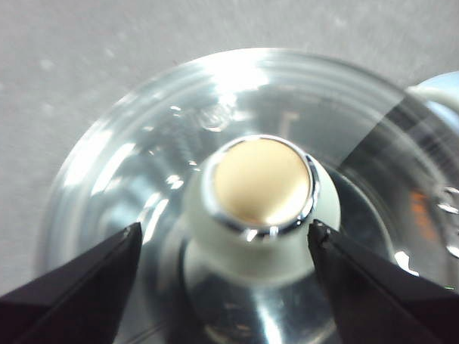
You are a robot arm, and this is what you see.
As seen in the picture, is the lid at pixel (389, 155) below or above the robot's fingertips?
above

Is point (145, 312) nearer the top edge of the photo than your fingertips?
nope

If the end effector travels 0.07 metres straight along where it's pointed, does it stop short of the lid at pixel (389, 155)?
yep

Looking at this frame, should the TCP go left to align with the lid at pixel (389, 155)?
nope

